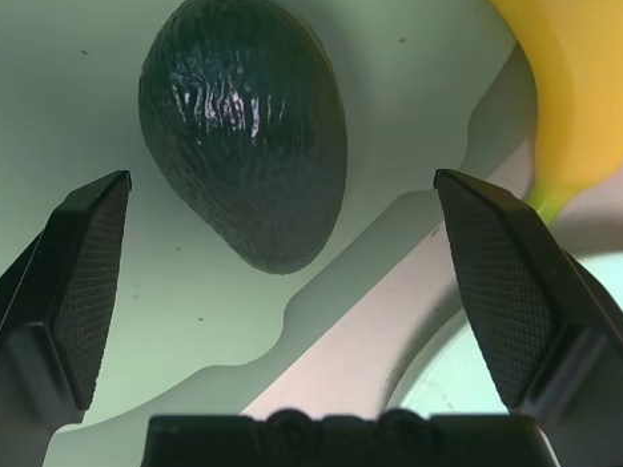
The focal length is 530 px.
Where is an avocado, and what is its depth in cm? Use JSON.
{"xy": [244, 144], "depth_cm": 14.1}
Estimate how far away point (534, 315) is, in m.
0.084
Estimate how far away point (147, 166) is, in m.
0.179
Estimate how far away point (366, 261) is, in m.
0.197
